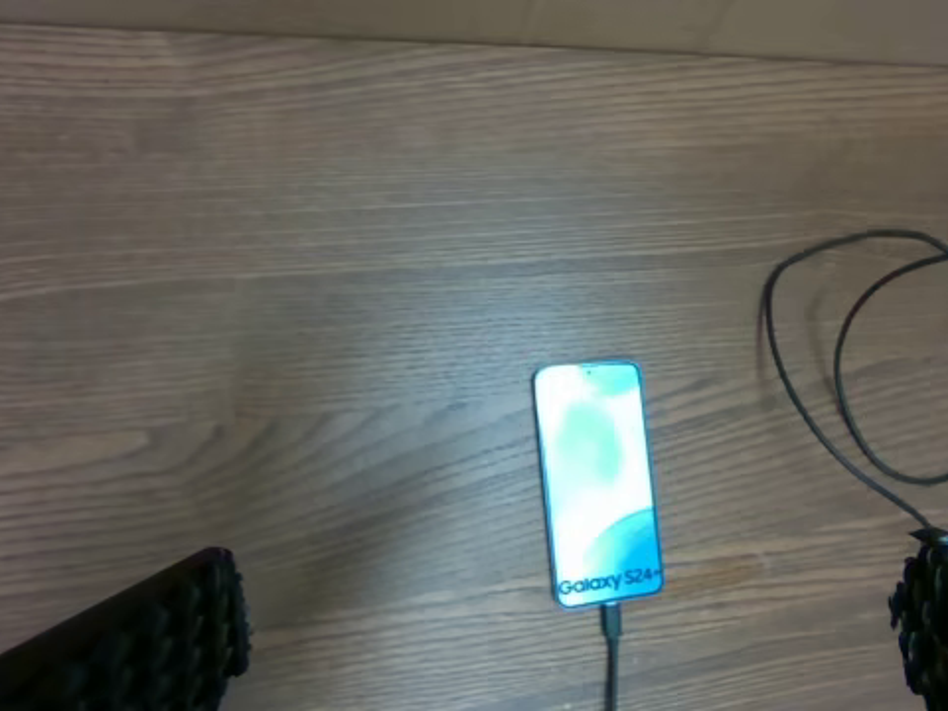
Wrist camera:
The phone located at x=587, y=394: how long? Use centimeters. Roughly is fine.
16
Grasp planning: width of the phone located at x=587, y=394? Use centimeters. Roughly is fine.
8
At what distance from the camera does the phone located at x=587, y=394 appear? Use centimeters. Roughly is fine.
44
